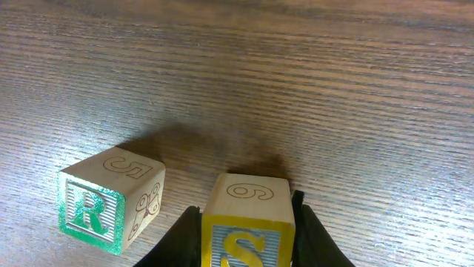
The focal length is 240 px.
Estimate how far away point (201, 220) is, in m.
0.078
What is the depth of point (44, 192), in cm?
13.9
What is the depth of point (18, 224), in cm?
15.3
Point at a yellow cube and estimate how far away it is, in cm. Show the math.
Position in the image: (247, 237)
Endpoints: (202, 220), (293, 220)
Size in pixels = 293 − 202 = 91 px
Actual size ≈ 2.9 cm
Depth = focal length × actual size / size in pixels = 240 × 2.9 / 91 = 7.6 cm
